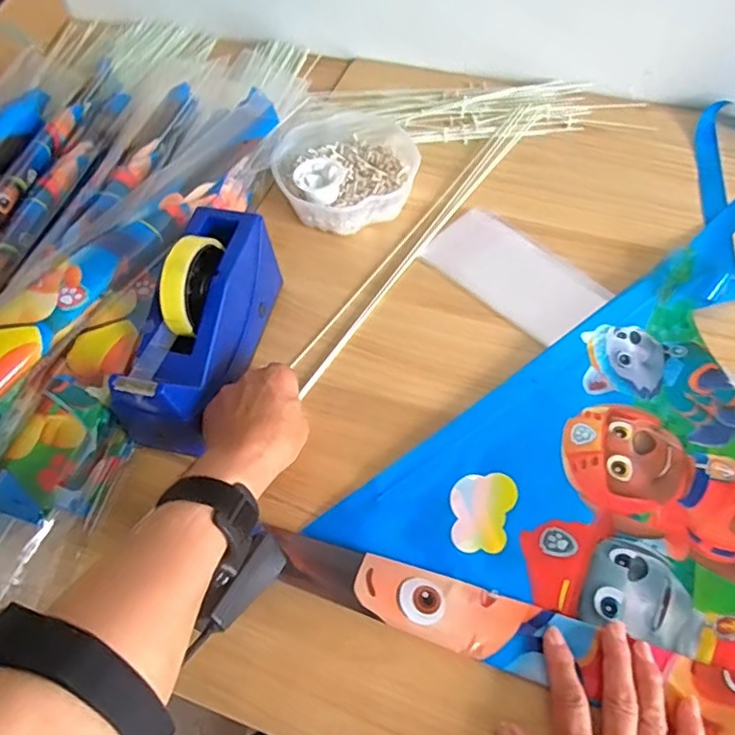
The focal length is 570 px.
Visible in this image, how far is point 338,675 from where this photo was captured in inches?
15.32

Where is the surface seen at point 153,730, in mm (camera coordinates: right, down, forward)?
(-101, 171, 271)

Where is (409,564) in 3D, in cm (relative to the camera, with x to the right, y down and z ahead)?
(3.1, 14.6, 42.6)

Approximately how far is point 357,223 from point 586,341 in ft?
0.872

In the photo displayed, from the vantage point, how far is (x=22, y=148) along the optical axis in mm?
658

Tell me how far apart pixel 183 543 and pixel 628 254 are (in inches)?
19.54

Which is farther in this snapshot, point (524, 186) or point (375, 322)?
point (524, 186)

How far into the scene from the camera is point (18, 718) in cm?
23.3

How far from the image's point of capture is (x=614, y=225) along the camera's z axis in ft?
2.023

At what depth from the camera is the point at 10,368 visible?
444 millimetres

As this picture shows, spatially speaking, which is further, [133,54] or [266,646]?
[133,54]

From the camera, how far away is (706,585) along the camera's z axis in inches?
16.27

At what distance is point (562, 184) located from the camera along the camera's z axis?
652 mm

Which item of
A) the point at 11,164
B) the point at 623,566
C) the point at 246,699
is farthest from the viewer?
the point at 11,164

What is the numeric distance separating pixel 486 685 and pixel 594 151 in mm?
588

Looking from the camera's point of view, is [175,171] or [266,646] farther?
[175,171]

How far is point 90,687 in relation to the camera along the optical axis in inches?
9.82

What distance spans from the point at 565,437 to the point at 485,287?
0.575 ft

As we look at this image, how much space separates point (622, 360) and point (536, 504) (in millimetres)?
162

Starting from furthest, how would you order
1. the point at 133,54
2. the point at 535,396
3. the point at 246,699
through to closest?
the point at 133,54
the point at 535,396
the point at 246,699

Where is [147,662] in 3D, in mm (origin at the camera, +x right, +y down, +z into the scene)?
(-104, 140, 272)

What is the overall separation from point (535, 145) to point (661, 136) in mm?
149

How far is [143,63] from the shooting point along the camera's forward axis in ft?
2.706
